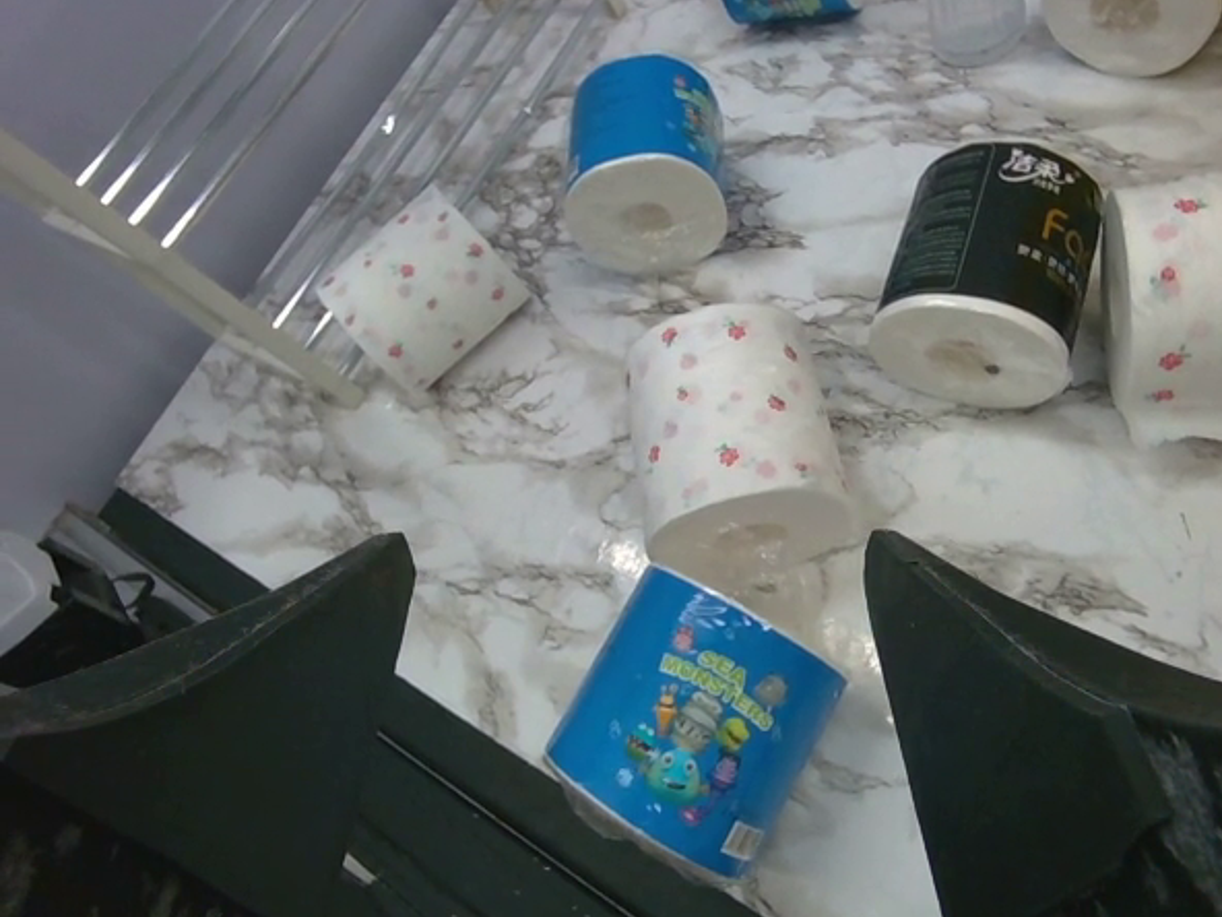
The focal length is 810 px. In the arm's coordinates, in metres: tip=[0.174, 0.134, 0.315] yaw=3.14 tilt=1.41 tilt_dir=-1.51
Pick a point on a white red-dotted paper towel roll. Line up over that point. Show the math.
White red-dotted paper towel roll: at (1212, 257)
Where the gripper would land: (893, 770)
Offset right in the image ~ 0.177 m
Offset up in the image ~ 0.177 m
Image right, in the arm's axes = (cos(yaw), sin(yaw)) = (cos(3.14), sin(3.14)) = (-1.000, 0.002)
Image up, in the arm's axes = (-sin(yaw), cos(yaw)) = (-0.002, -1.000)
Move = offset right * image right + offset up * image up = 0.177 * (-1.000, 0.002) + 0.177 * (-0.002, -1.000) = (-0.177, -0.177) m
New position = tip + move = (0.174, 0.134) + (-0.177, -0.177) = (-0.003, -0.043) m
Distance to move = sqrt((-0.177)**2 + (-0.177)**2) = 0.250 m
Already lined up (within 0.02 m)? 0.250 >= 0.02, so no
